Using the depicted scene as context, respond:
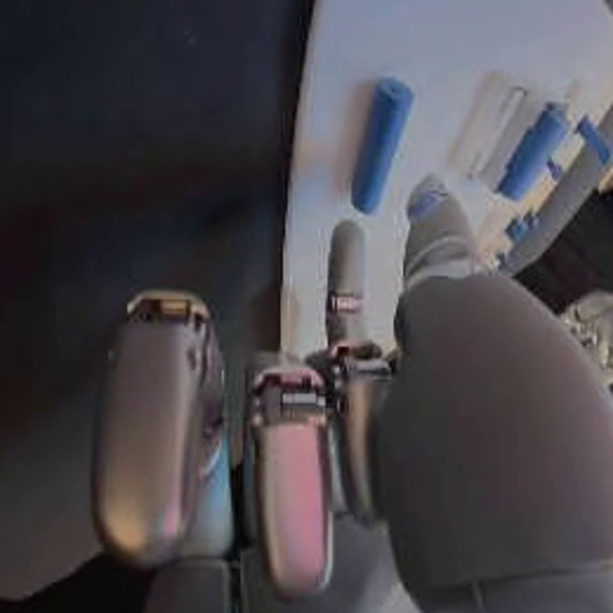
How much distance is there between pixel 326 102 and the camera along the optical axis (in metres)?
0.11

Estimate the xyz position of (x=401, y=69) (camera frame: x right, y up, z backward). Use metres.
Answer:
(0.034, 0.077, -0.111)

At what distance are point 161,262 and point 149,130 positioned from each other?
0.152ft

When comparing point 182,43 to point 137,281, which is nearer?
point 182,43

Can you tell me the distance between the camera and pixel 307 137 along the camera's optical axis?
0.12 meters

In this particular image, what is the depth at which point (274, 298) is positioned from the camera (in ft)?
0.61

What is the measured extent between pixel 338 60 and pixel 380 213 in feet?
0.29

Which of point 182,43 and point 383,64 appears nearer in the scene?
point 182,43

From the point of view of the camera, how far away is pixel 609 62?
159 millimetres

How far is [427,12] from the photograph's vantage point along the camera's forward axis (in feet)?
0.31

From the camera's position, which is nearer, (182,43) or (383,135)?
(182,43)

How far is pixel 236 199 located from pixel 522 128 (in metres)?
0.16

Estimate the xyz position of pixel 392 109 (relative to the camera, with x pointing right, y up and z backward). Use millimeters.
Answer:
(29, 58, -106)

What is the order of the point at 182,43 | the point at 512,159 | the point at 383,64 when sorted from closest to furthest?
the point at 182,43
the point at 383,64
the point at 512,159

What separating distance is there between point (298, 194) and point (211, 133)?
45 millimetres

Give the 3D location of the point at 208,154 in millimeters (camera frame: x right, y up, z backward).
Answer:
(-35, 41, -106)

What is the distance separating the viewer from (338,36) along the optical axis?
3.62 inches

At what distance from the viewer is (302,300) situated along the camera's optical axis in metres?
0.20

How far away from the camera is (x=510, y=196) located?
0.18 m

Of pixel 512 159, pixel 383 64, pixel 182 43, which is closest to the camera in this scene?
pixel 182 43

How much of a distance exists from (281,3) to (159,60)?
37 mm

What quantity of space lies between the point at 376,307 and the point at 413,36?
0.615 feet

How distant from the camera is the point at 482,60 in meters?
0.12
